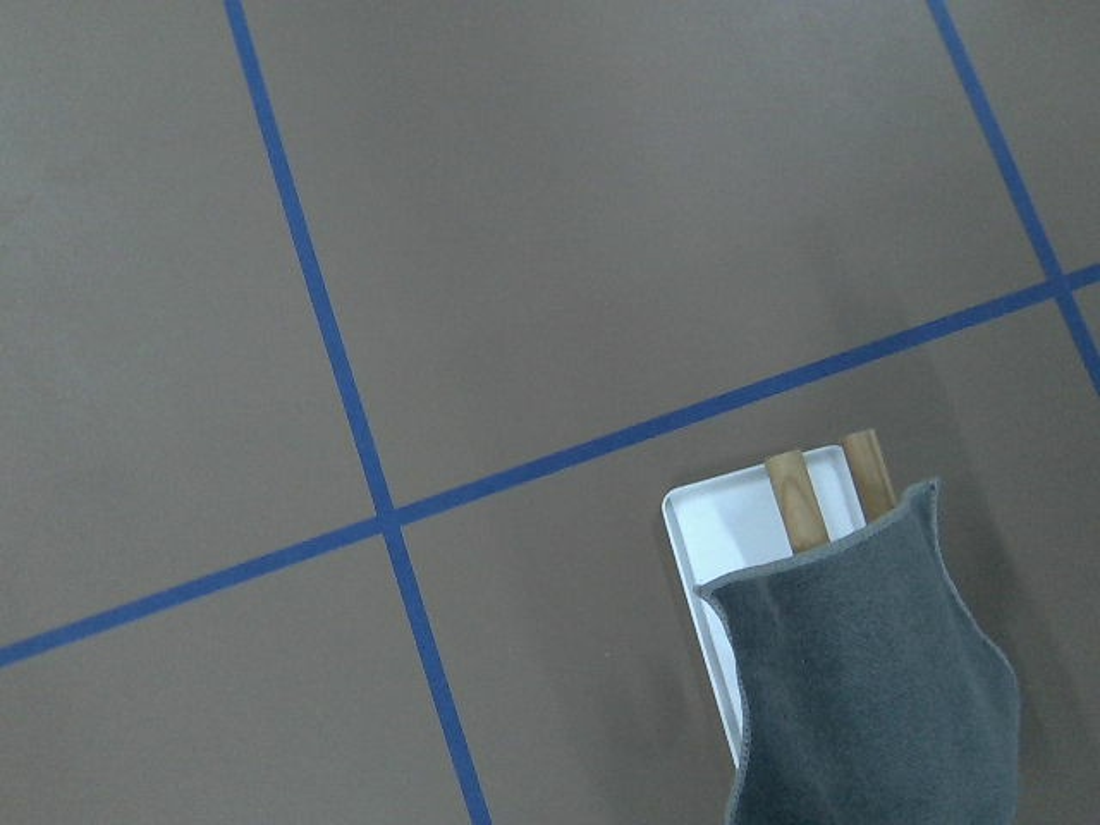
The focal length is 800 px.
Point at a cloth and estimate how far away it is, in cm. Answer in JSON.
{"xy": [880, 703], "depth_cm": 29.2}
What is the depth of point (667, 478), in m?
0.446
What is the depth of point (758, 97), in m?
0.474
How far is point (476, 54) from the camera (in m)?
0.482
